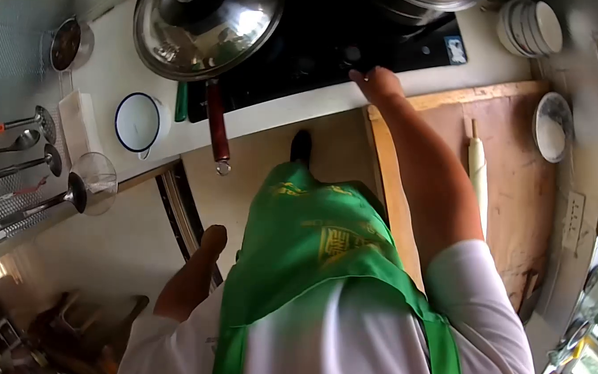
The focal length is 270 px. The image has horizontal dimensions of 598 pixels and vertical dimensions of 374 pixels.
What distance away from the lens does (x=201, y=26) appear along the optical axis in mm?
468

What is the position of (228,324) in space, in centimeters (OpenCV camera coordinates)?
(-6.7, 12.9, 22.8)

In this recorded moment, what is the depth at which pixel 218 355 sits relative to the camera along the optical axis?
19.9 centimetres

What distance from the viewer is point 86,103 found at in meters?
0.633

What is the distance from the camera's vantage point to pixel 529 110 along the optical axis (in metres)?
0.541

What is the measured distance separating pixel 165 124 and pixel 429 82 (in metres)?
0.692

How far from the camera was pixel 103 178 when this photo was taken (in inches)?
26.31

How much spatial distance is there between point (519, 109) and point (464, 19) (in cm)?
29.8

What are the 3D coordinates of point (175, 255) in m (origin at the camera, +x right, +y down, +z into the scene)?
(-0.813, 0.461, 1.635)

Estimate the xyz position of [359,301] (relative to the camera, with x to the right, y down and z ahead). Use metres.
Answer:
(0.058, 0.112, 0.247)

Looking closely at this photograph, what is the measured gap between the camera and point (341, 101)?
63.7cm

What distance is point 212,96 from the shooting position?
1.618 feet

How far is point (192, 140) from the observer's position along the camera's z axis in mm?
711

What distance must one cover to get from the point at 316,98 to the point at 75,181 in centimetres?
66.6

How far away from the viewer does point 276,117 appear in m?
0.671

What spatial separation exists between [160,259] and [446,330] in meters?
1.855
